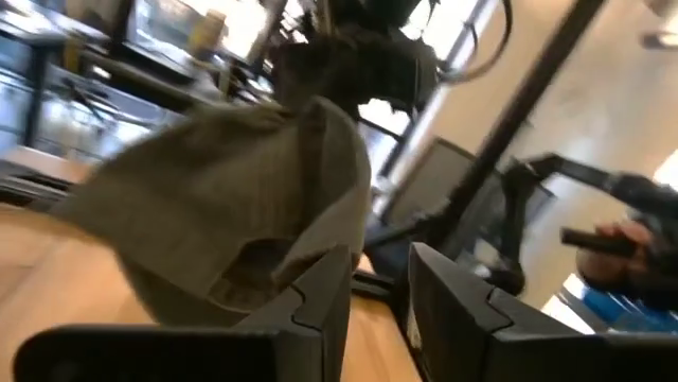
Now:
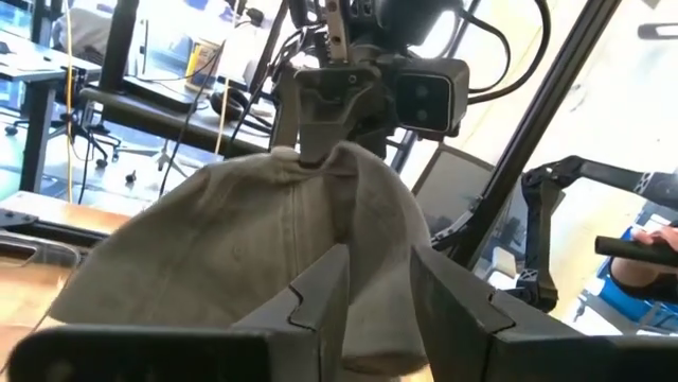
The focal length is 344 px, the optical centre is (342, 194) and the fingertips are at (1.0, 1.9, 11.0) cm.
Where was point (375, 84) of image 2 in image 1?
[353, 56]
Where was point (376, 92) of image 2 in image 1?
[354, 64]
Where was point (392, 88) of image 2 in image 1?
[369, 63]
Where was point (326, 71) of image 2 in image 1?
[311, 43]
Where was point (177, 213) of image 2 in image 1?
[169, 147]
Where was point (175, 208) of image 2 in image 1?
[168, 142]
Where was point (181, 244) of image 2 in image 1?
[172, 174]
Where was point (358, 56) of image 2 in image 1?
[340, 31]
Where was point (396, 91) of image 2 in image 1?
[373, 66]
